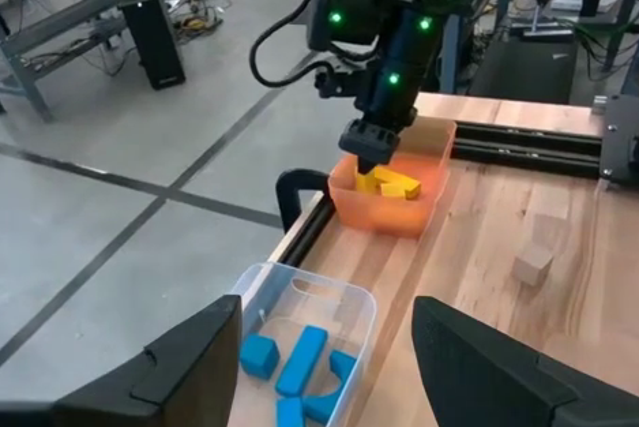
Could you figure out which of the yellow block at x=387, y=176 and the small wood cube at x=532, y=263 is farther away?
The yellow block.

Test: the small wood cube at x=532, y=263 width greater than 20 millimeters?
Yep.

